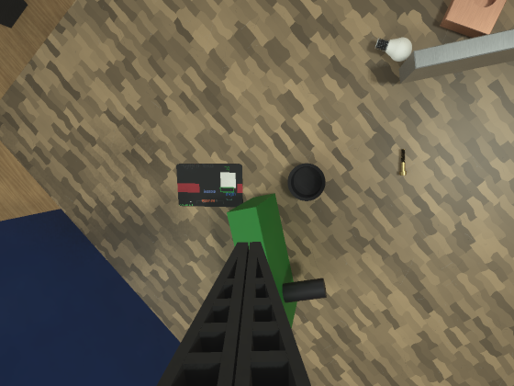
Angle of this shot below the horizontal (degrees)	76
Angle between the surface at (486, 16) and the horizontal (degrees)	0
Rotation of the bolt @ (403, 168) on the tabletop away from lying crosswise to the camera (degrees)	86
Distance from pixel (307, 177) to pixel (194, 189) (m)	0.15
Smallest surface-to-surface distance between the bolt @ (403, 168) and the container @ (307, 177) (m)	0.08
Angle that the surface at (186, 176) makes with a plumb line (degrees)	90
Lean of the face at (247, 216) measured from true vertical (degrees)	90
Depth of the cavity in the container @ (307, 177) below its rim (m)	0.02
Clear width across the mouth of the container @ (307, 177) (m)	0.04
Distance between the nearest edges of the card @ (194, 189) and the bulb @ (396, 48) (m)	0.19
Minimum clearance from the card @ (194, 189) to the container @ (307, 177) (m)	0.06
